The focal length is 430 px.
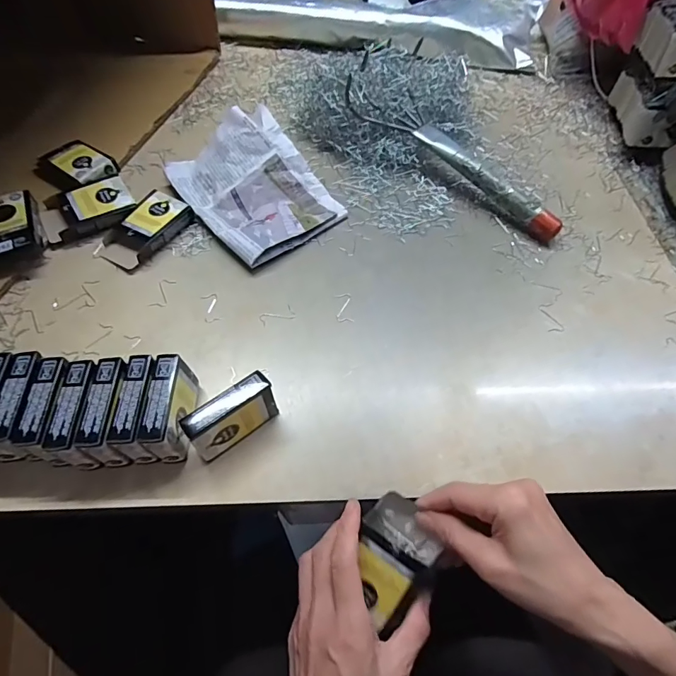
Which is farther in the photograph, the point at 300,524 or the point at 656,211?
the point at 656,211

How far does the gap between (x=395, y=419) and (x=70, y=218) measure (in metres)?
0.417

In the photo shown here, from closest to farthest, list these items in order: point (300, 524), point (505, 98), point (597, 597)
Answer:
1. point (597, 597)
2. point (300, 524)
3. point (505, 98)

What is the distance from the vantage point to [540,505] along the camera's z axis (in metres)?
0.273

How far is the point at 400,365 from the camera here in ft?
1.341

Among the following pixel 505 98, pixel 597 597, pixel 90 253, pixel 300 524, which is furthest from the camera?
pixel 505 98

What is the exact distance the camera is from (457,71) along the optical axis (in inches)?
22.10

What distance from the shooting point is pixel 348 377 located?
1.313ft

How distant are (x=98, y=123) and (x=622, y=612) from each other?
739 mm

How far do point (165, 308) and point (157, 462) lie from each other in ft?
0.531

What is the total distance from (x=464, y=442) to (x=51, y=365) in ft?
1.142

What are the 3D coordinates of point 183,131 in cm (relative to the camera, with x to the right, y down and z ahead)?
(-21.4, -28.6, 59.4)

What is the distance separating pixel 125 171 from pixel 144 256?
0.159 m

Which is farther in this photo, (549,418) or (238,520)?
(238,520)

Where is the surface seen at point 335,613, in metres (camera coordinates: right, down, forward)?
(-0.002, 0.180, 0.279)

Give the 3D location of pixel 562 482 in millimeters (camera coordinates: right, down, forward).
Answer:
(185, 119, 353)

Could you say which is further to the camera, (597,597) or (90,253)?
(90,253)

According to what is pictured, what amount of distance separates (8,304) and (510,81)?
2.469 ft

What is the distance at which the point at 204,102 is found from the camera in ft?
2.062

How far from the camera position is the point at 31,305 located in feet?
1.436

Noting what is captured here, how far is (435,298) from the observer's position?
0.452m

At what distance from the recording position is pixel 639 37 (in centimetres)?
54.5

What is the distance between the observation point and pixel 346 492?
350 millimetres
